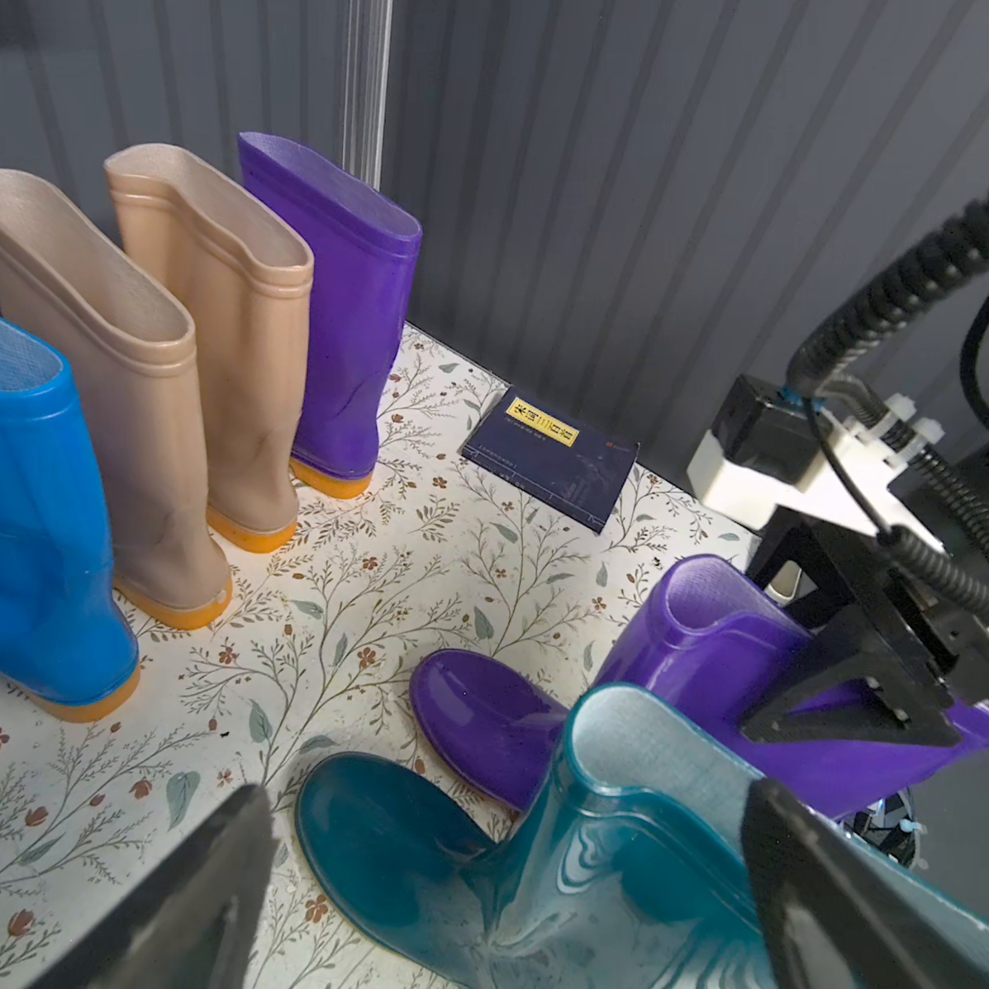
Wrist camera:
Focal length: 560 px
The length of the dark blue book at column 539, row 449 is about 18.4 cm.
